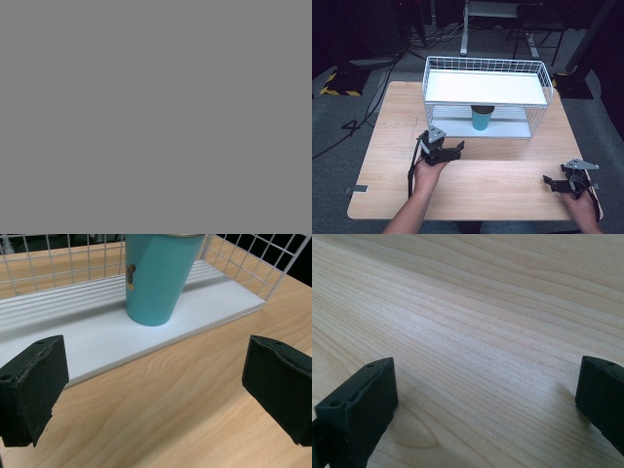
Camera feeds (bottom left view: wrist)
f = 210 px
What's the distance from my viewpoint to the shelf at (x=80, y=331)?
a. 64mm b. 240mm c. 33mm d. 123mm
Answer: b
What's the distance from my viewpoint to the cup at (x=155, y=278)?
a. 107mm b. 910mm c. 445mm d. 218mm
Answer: d
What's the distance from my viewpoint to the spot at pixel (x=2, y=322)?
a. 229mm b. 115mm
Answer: a
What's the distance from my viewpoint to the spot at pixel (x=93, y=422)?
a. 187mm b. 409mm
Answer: a
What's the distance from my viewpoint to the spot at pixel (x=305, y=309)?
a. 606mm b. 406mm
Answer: b
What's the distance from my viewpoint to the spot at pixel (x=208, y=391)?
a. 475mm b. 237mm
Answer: b
